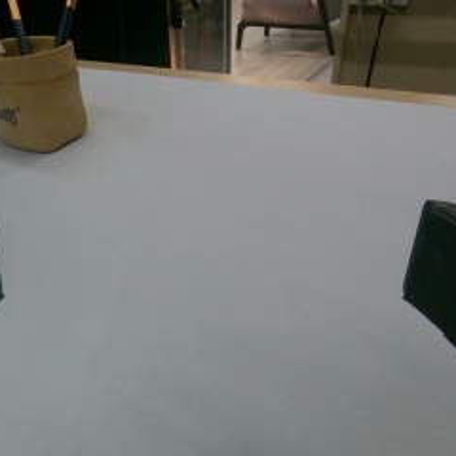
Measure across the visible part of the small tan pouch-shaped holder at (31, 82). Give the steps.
Actual size ~ 7.2 cm
Edge pixels: (24, 56), (43, 151)
Size in pixels = sqrt((43 - 24)**2 + (151 - 56)**2) = 97 px
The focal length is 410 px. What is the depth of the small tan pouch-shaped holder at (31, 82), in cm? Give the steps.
Depth = focal length * actual size / size in pixels = 410 * 7.2 / 97 = 30.4 cm
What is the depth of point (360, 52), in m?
1.416
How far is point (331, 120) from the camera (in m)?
0.360
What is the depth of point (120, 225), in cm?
24.9
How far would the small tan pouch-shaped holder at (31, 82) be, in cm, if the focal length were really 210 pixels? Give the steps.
Depth = focal length * actual size / size in pixels = 210 * 7.2 / 97 = 15.6 cm
